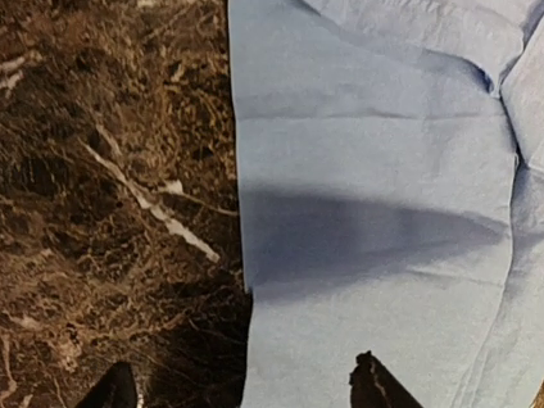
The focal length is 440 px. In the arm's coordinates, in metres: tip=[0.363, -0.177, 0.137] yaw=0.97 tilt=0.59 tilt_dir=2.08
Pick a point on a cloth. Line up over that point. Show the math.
Cloth: at (444, 94)
Where the gripper would land: (175, 285)
Offset right in the picture ≈ 0.156 m
Offset up in the picture ≈ 0.098 m
Picture right, in the arm's axes = (cos(yaw), sin(yaw)) = (cos(0.97), sin(0.97)) = (0.565, 0.825)
Picture up, in the arm's axes = (-sin(yaw), cos(yaw)) = (-0.825, 0.565)
Move = offset right × picture right + offset up × picture up = 0.156 × (0.565, 0.825) + 0.098 × (-0.825, 0.565) = (0.007, 0.184) m
New position = tip + move = (0.363, -0.177) + (0.007, 0.184) = (0.370, 0.007) m
Length of the move = √(0.007² + 0.184²) = 0.184 m
Lined up before the move (within 0.02 m)? 0.184 ≥ 0.02, so no
